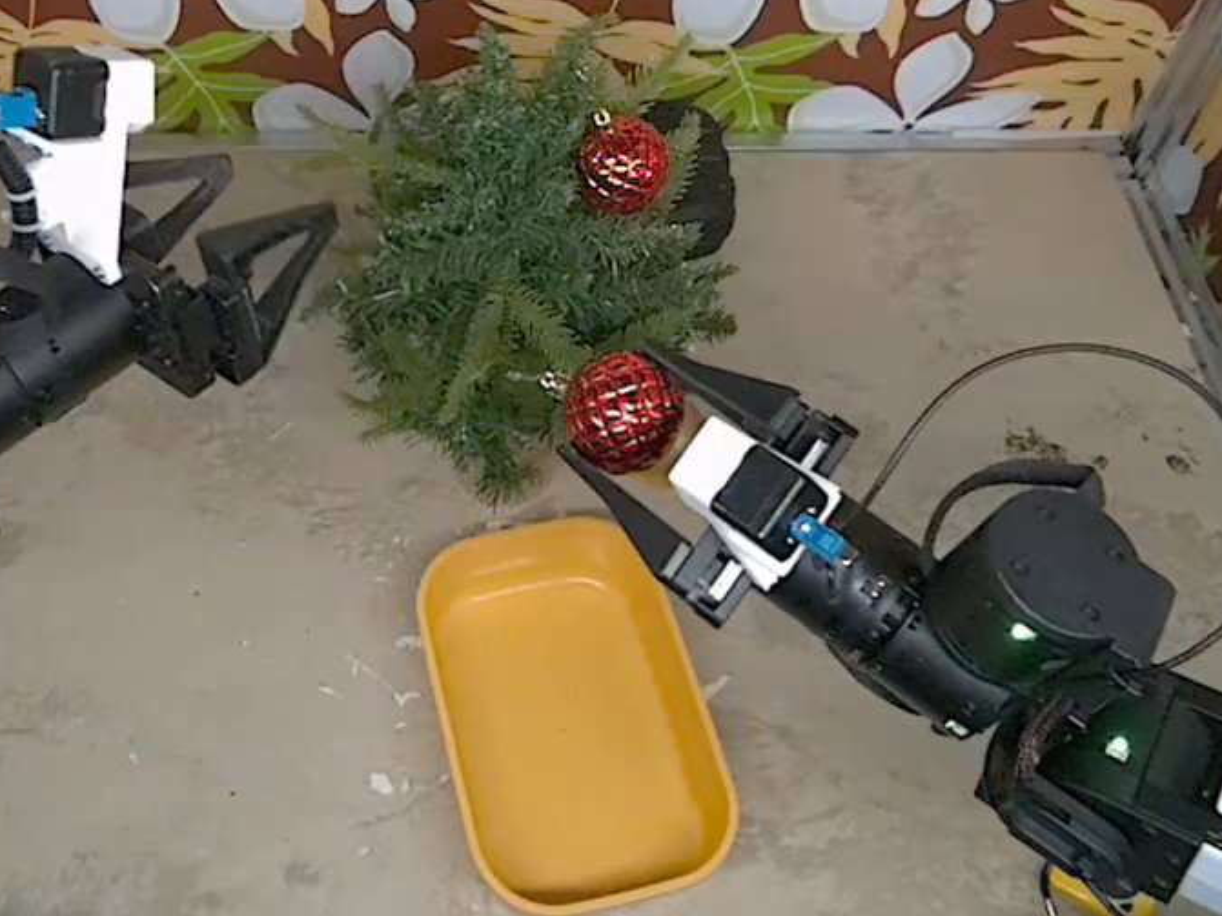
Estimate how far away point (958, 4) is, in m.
1.158
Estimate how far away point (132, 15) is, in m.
1.167
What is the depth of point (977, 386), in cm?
48.8
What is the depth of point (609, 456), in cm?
58.6
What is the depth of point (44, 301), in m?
0.534
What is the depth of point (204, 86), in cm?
122.5
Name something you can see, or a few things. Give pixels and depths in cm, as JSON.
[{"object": "red faceted ball ornament", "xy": [623, 166], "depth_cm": 72.5}, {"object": "black tree pot", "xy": [711, 177], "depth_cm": 113.6}, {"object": "yellow plastic tray", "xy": [536, 640], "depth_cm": 91.6}, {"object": "small green christmas tree", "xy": [529, 186], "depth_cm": 75.2}]
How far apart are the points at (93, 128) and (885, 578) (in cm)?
36.7
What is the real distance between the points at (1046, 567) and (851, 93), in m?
0.823
